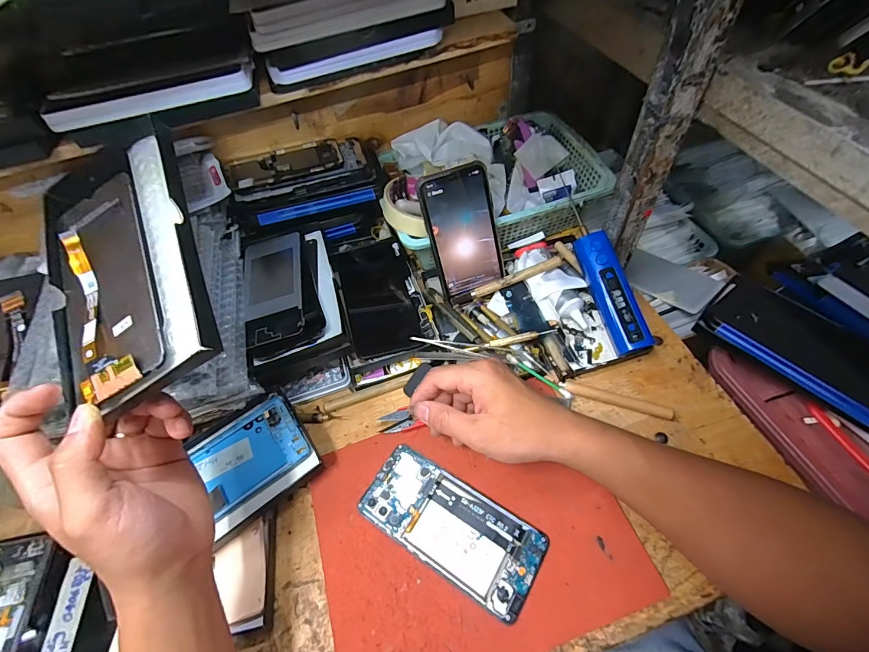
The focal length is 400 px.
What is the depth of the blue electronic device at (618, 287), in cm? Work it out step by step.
Opposite edges: (586, 234), (638, 351)
Physical span parallel to the image plane ≈ 13.4 cm
Apparent span = sqrt((638 - 586)^2 + (351 - 234)^2) = 128 px
Distance = focal length * physical span / apparent span = 400 * 13.4 / 128 = 41.9 cm
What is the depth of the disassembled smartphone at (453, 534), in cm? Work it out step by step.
Opposite edges: (371, 482), (532, 586)
Physical span parallel to the image plane ≈ 16.1 cm
Apparent span = sqrt((532 - 371)^2 + (586 - 482)^2) = 192 px
Distance = focal length * physical span / apparent span = 400 * 16.1 / 192 = 33.5 cm
